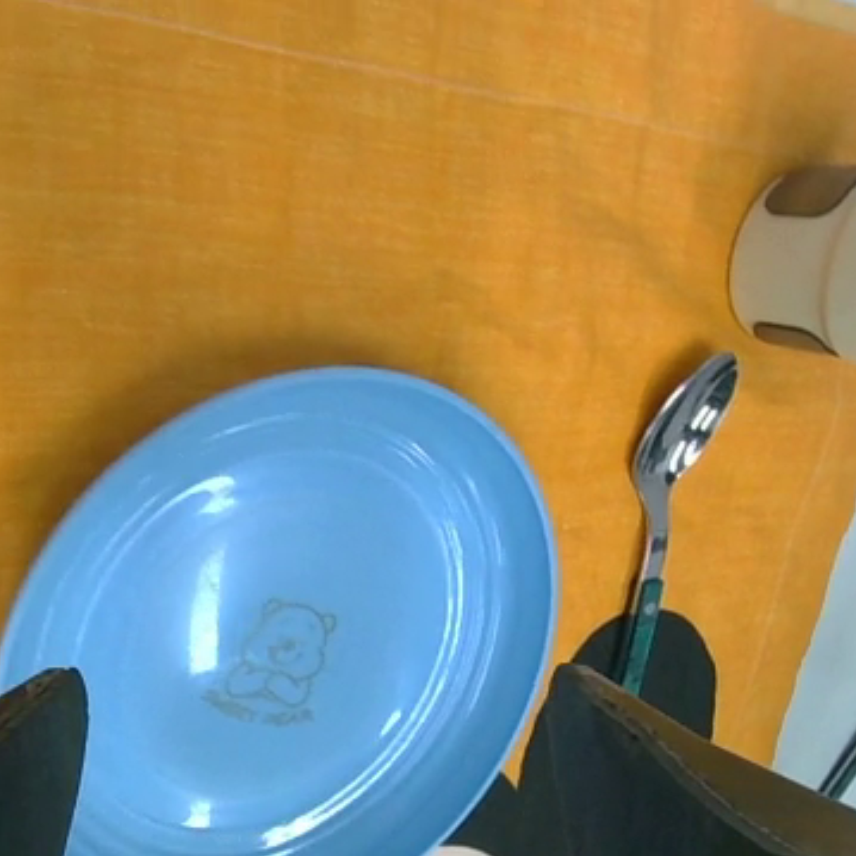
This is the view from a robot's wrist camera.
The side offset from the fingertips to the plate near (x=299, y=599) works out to 0.2 inches left.
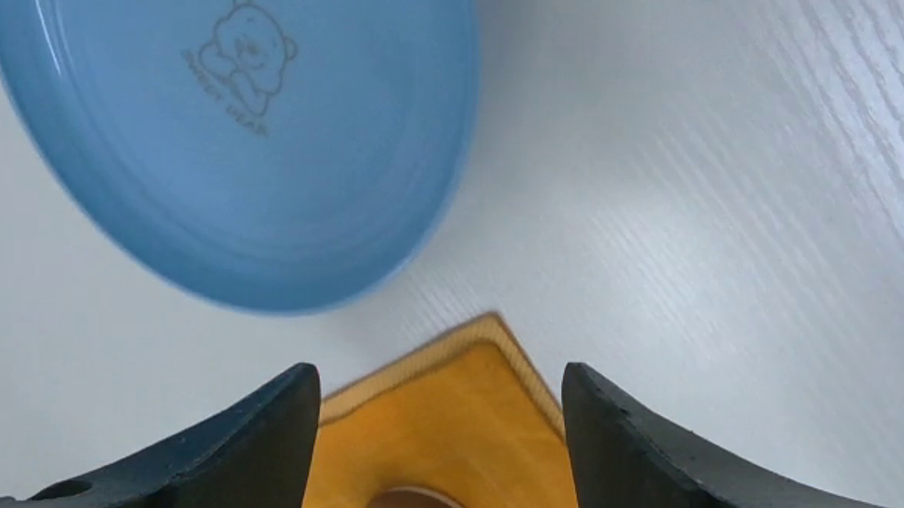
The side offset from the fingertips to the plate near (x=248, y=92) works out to 2.9 inches left.
